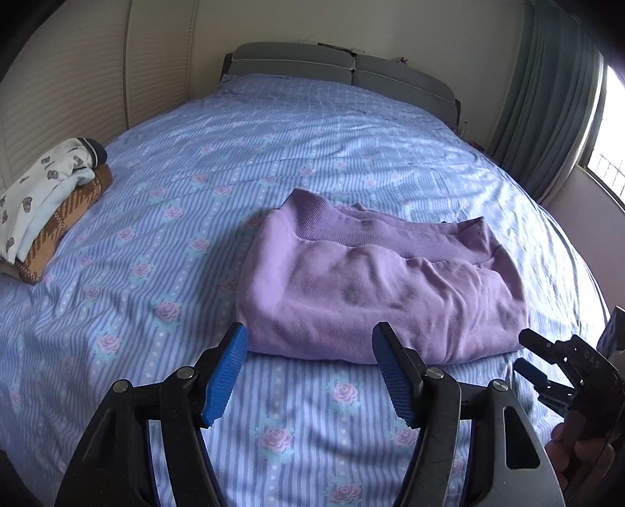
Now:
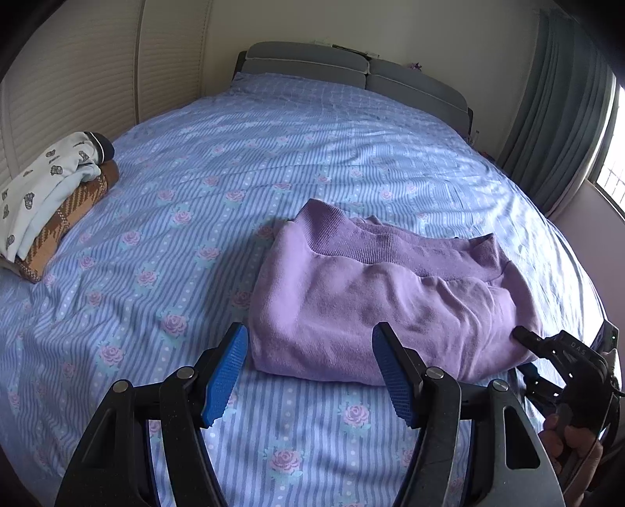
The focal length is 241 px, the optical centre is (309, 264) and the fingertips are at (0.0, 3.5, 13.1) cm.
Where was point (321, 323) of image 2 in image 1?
[304, 303]
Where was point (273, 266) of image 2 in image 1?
[258, 251]
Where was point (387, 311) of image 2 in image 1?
[369, 289]
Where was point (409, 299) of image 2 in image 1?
[392, 279]
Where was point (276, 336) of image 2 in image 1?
[260, 314]
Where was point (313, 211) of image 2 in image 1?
[298, 200]
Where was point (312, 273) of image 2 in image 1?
[297, 258]
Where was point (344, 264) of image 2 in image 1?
[328, 248]
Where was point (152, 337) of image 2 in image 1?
[147, 324]
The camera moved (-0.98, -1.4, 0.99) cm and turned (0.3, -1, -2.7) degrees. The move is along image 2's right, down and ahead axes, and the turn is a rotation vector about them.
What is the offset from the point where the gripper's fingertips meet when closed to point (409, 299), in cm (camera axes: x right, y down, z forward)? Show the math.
Same point in image 1: (392, 279)
Lens distortion: too large to triangulate
Depth by eye ≈ 18.9 cm
Right of the camera ≈ 8.5 cm
Down from the camera ≈ 2.9 cm
Offset = (right, down, depth) - fingertips = (8.5, 2.9, 18.9) - (0.0, 3.5, 13.1) = (8.5, -0.6, 5.8) cm
Between the fingers? no
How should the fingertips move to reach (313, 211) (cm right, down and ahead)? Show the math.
Same point in image 1: (298, 200)
Lens distortion: too large to triangulate
Depth by eye ≈ 24.4 cm
Right of the camera ≈ 0.5 cm
Down from the camera ≈ -5.5 cm
Offset = (right, down, depth) - fingertips = (0.5, -5.5, 24.4) - (0.0, 3.5, 13.1) = (0.5, -9.0, 11.3) cm
Between the fingers? no
